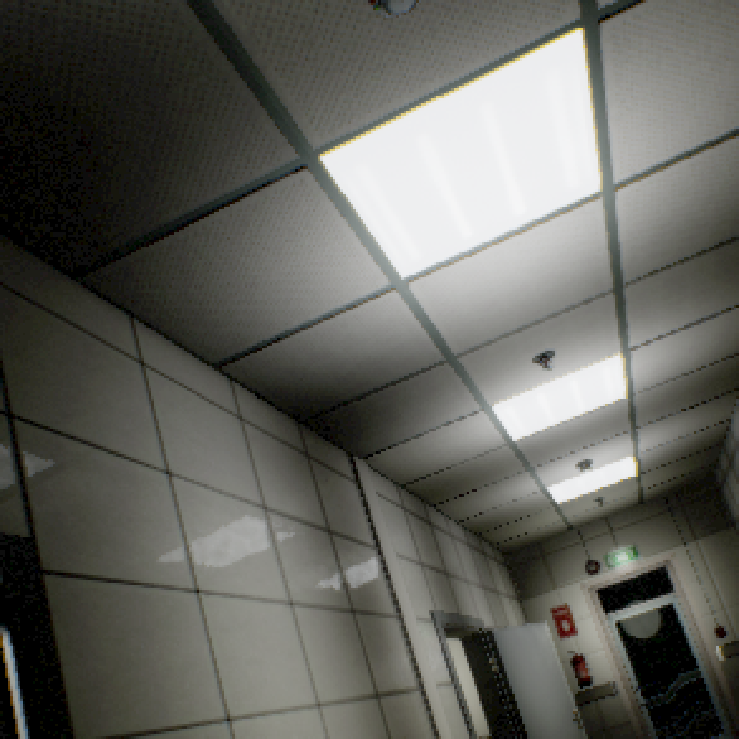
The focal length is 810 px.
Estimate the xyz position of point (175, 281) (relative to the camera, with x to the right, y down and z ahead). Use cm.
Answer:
(-75, -31, 334)

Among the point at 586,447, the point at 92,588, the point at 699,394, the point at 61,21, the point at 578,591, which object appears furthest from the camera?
the point at 578,591

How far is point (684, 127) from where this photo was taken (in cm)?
338

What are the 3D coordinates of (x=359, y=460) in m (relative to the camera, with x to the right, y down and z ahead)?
(-0.06, 0.68, 5.76)

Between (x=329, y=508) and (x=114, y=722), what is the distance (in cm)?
261

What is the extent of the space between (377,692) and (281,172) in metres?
2.75

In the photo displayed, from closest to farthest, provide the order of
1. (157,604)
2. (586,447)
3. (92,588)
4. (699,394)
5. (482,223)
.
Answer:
(92,588) → (157,604) → (482,223) → (699,394) → (586,447)

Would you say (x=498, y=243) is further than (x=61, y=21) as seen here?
Yes

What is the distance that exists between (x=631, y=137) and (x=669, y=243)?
1.04 m

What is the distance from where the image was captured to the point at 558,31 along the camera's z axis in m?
2.77

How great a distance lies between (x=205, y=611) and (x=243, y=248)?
140 cm

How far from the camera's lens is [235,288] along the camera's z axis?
3.50 meters

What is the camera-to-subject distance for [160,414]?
334 cm

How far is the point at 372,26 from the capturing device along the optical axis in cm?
254

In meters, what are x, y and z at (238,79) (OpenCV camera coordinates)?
(-0.37, -0.82, 2.58)

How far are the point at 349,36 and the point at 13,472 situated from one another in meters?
1.58

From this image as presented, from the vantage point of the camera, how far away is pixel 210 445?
12.0 feet

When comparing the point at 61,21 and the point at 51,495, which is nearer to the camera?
the point at 61,21

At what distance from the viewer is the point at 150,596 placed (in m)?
2.69

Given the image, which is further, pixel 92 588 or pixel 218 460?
pixel 218 460

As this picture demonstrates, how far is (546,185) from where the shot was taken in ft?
11.4

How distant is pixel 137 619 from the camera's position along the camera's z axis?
256cm

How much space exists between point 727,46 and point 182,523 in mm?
2648
